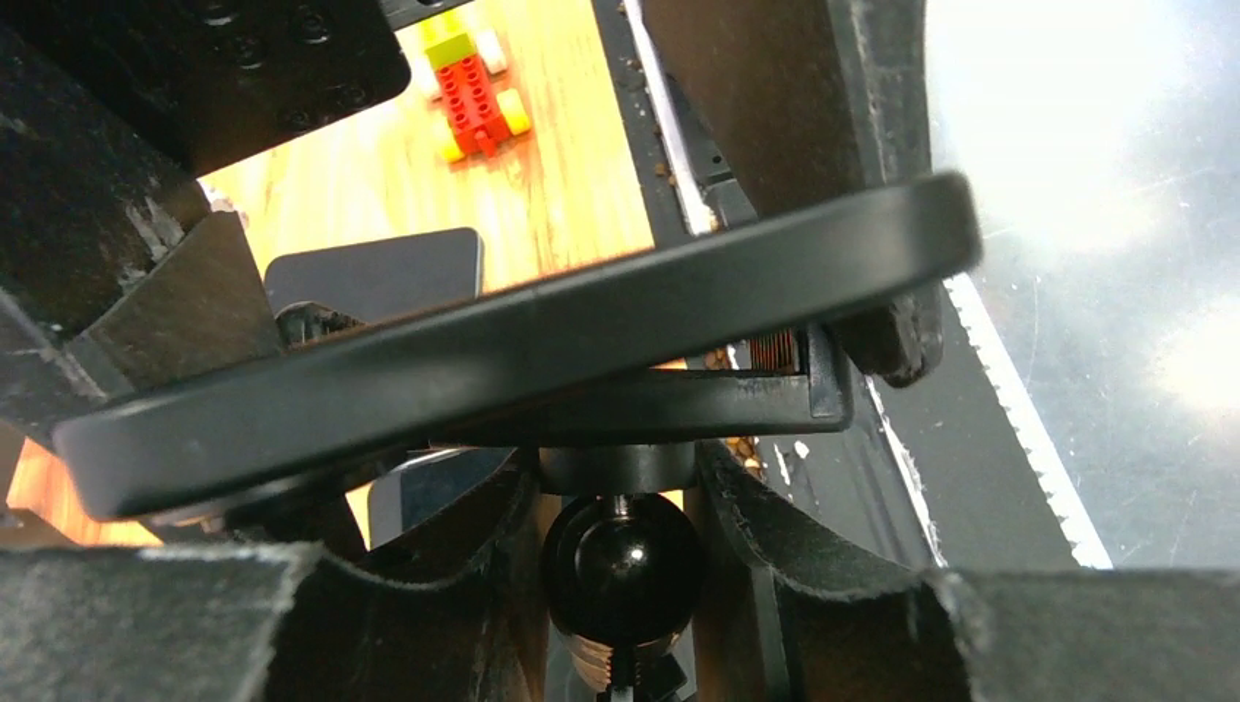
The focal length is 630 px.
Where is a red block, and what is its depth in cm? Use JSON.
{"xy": [475, 117], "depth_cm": 40.1}
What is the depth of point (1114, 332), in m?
0.300
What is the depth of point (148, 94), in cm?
8.4
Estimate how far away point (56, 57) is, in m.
0.075
